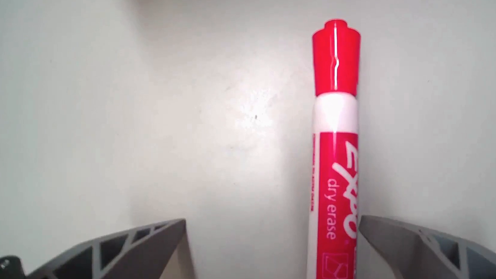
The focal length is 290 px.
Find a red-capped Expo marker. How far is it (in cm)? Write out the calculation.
Location: (333, 226)
Edges: (311, 189), (357, 190)
Span in the image = √((357 − 311)² + (190 − 189)²) = 46 px
Actual span ≈ 1.6 cm
Depth = focal length × actual span / span in the image = 290 × 1.6 / 46 = 10.1 cm
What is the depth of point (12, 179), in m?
0.129
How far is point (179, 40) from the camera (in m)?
0.124
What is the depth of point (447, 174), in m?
0.110
